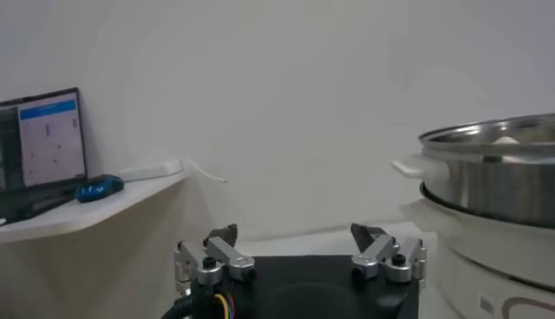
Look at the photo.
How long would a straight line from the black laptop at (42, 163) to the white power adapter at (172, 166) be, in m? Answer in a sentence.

The distance of the black laptop at (42, 163) from the white power adapter at (172, 166) is about 0.36 m.

